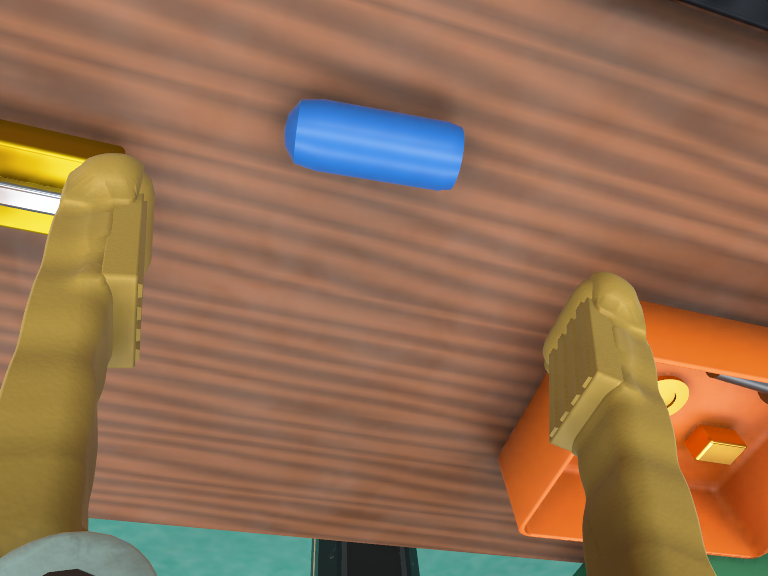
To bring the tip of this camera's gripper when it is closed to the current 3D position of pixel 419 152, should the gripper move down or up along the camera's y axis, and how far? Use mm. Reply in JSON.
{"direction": "up", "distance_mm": 43}

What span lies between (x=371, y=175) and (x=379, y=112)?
22 mm

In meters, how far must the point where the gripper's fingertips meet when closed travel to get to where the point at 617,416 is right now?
0.065

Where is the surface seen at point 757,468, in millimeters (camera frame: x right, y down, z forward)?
(228, 110, 335)

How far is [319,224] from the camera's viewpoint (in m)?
0.237

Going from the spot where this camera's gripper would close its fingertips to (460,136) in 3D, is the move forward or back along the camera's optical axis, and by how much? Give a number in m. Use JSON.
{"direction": "forward", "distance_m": 0.064}

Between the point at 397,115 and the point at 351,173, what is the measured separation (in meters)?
0.027

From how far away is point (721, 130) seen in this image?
226 mm

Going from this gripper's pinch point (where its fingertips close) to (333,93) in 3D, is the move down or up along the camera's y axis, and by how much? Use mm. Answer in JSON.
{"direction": "up", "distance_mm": 68}

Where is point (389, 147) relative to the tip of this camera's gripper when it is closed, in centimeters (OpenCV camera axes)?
(0.6, -4.4, 5.9)

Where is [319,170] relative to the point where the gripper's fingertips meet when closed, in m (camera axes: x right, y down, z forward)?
(-0.020, -0.038, 0.068)

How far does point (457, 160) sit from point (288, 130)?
0.062 meters

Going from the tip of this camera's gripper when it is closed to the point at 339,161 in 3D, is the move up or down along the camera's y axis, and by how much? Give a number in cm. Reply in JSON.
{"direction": "up", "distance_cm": 4.0}

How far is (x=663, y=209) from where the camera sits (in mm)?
245

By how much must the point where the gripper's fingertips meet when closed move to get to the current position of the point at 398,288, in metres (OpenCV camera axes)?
(0.011, 0.006, 0.123)

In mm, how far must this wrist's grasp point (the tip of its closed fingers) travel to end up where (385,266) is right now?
116

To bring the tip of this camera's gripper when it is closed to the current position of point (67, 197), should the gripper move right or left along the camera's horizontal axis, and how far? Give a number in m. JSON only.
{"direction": "left", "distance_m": 0.056}

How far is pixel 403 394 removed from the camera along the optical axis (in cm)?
29.8

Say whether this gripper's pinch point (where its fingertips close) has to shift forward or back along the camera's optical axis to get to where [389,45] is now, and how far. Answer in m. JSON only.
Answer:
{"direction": "forward", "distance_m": 0.063}

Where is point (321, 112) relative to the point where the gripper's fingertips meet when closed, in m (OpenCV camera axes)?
(-0.018, -0.056, 0.056)
